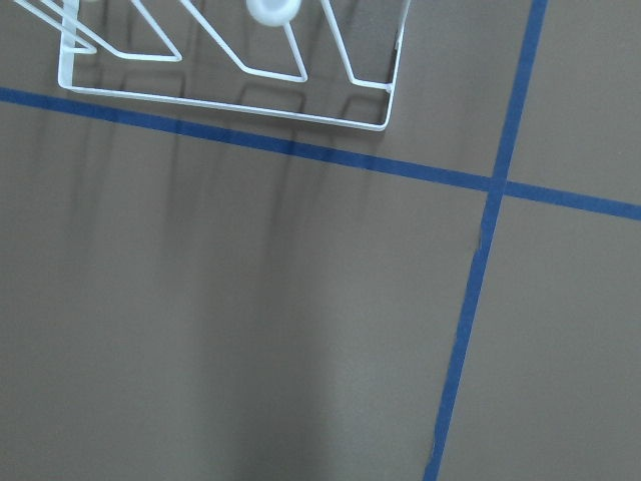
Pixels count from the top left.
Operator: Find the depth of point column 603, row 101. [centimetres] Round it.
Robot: Approximately 30 cm.
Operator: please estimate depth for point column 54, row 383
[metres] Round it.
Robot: About 0.35 m from the camera.
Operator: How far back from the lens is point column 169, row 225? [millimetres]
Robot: 332 mm from the camera.
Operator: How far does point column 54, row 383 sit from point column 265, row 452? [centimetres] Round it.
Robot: Looks like 17 cm.
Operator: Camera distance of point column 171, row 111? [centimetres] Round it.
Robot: Around 32 cm.
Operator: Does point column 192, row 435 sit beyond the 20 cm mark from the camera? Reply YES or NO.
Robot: YES
